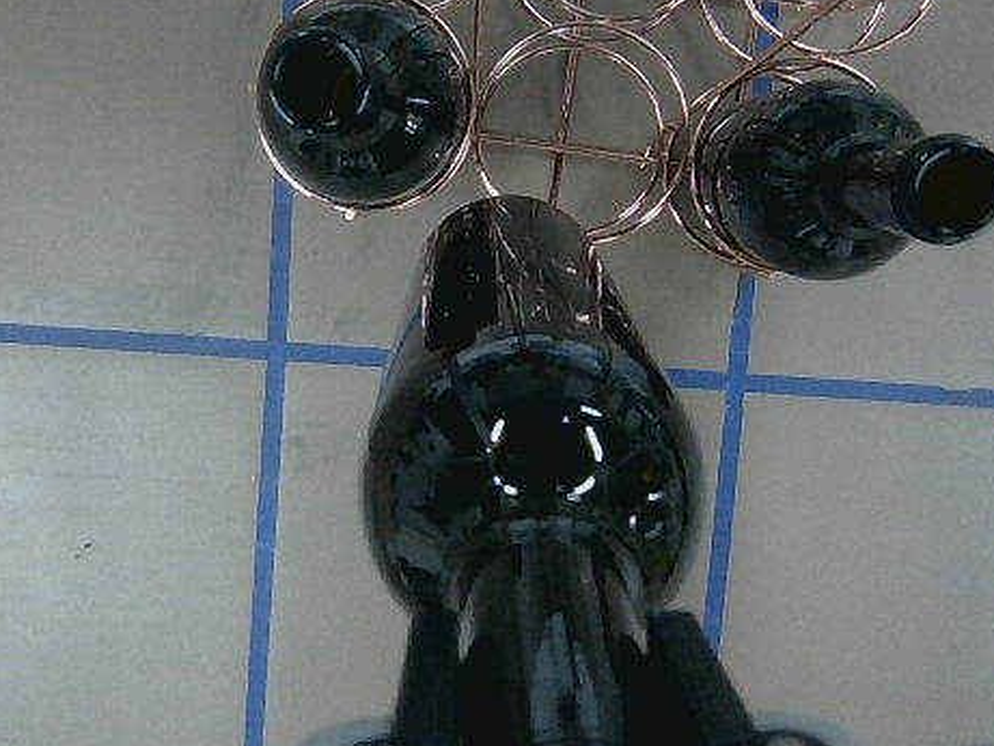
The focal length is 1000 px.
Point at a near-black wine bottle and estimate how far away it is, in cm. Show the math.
Position in the image: (822, 175)
Endpoints: (820, 82), (877, 265)
Apparent span = sqrt((877 - 820)^2 + (265 - 82)^2) = 192 px
Actual span ≈ 6.7 cm
Depth = focal length * actual span / apparent span = 1000 * 6.7 / 192 = 34.9 cm
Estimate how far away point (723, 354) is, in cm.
51.3
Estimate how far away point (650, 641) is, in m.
0.146
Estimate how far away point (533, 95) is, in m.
0.499
